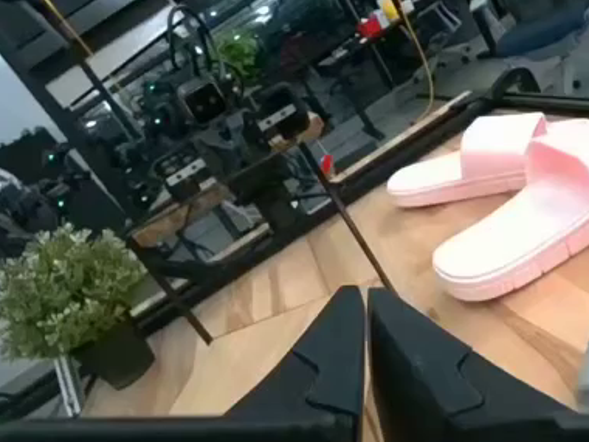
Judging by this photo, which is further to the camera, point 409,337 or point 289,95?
point 289,95

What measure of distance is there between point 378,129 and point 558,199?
4.600 metres

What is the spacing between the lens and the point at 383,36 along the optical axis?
15.137ft

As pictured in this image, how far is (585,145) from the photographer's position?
14.86 inches

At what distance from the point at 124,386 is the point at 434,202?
0.460 metres

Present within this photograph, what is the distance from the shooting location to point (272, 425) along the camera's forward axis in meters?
0.036

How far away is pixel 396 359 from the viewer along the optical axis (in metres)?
0.082

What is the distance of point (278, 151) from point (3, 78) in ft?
7.919

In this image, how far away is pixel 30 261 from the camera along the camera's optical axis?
609 millimetres

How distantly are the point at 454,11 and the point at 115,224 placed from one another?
4.088m

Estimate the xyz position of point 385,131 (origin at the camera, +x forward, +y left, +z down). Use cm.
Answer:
(467.4, -85.0, -83.9)

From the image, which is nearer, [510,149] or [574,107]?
[510,149]

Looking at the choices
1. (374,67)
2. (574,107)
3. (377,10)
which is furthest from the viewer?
(374,67)

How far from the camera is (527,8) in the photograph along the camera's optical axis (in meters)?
2.901

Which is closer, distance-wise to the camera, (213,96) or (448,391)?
(448,391)

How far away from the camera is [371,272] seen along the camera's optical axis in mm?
544

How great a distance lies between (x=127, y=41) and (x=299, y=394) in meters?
5.542

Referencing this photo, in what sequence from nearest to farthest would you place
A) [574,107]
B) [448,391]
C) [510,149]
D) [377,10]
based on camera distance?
[448,391] → [510,149] → [574,107] → [377,10]

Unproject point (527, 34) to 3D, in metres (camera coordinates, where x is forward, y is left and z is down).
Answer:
(2.729, -1.305, -1.041)

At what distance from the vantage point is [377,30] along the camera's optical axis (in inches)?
173.91

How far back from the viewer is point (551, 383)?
28.8 centimetres

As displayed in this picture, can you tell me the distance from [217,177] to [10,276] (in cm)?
26.9

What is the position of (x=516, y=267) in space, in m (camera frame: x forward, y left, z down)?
(0.365, -0.165, 0.034)
